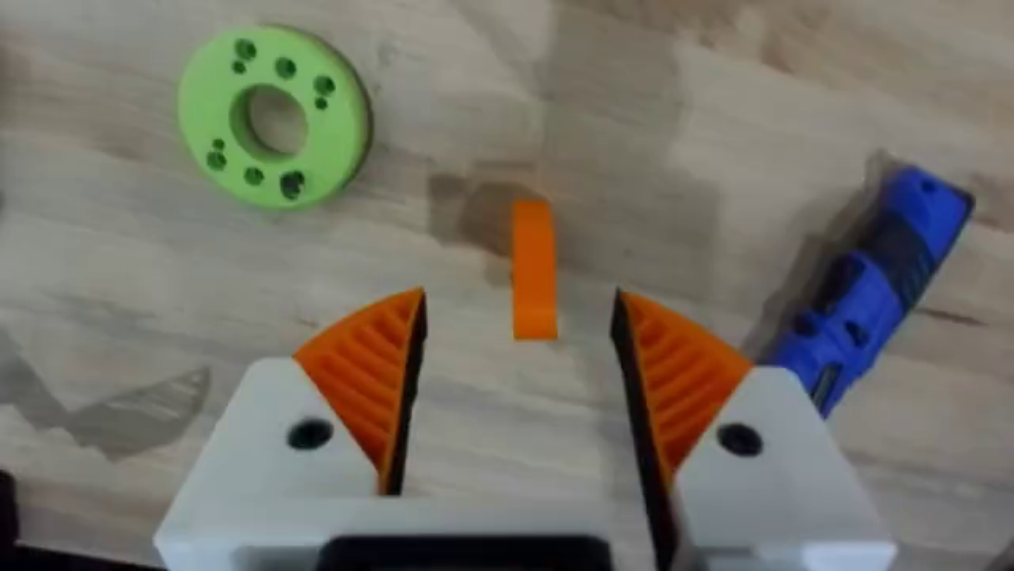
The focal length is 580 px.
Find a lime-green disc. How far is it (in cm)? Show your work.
Pixel: (262, 56)
Edges: (241, 198), (306, 35)
Size in pixels = sqrt((306 - 241)^2 + (198 - 35)^2) = 175 px
Actual size ≈ 8.7 cm
Depth = focal length * actual size / size in pixels = 580 * 8.7 / 175 = 28.8 cm
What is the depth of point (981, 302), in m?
0.354
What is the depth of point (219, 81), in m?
0.267
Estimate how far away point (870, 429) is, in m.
0.395
